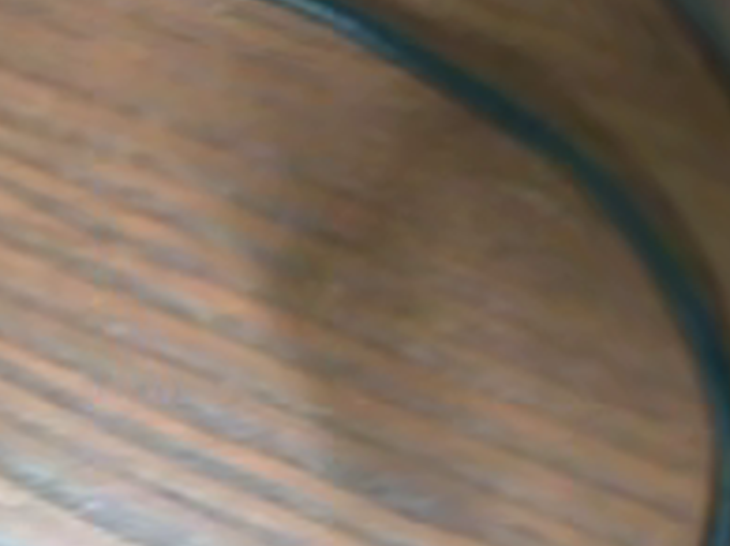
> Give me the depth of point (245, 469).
18.2 cm
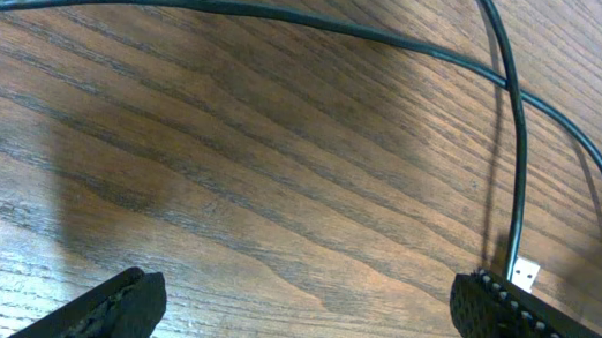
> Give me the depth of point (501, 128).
18.3 cm
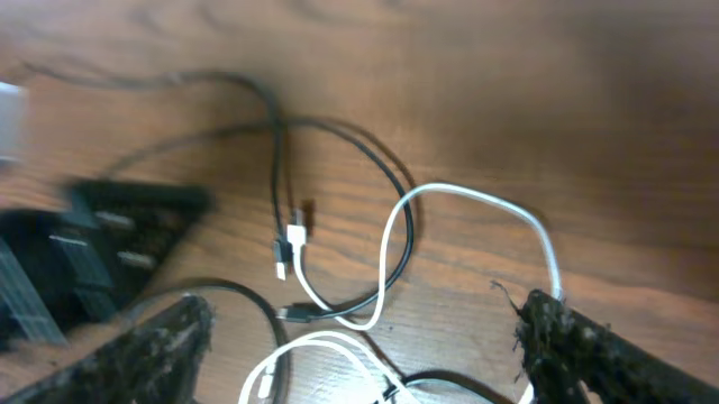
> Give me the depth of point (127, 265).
17.0 cm
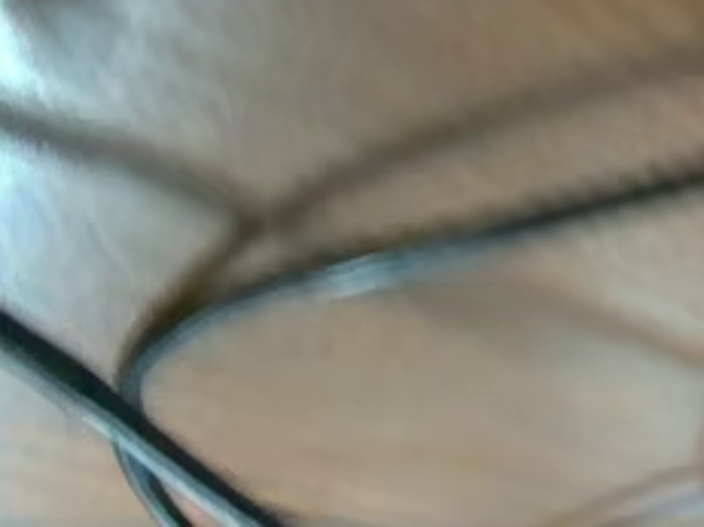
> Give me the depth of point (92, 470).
18.5 cm
